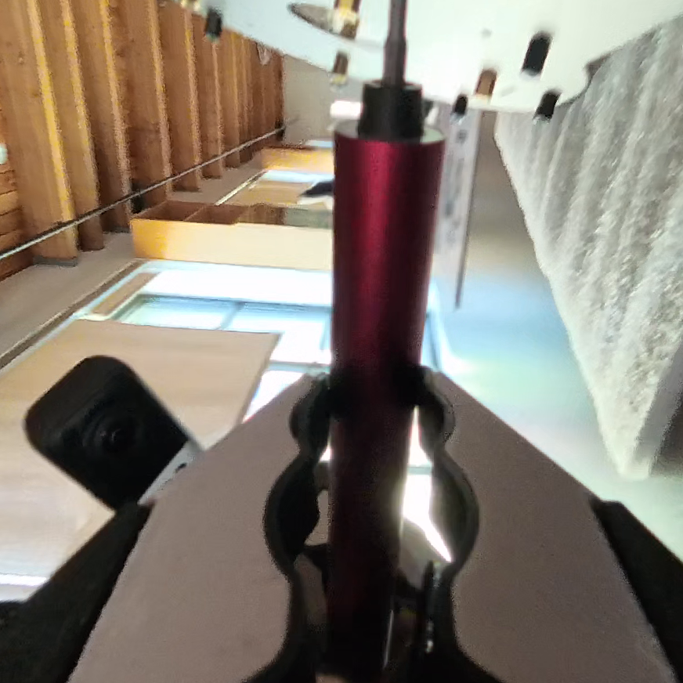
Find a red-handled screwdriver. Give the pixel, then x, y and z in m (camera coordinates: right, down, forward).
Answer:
(384, 257), at (0.009, -0.014, 0.122)

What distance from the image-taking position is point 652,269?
0.137 meters

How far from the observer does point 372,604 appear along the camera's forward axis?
16.1 centimetres

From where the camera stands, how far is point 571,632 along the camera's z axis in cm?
6.8

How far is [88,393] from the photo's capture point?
0.769ft

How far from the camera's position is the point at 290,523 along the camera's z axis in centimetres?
9.8

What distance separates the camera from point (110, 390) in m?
0.237
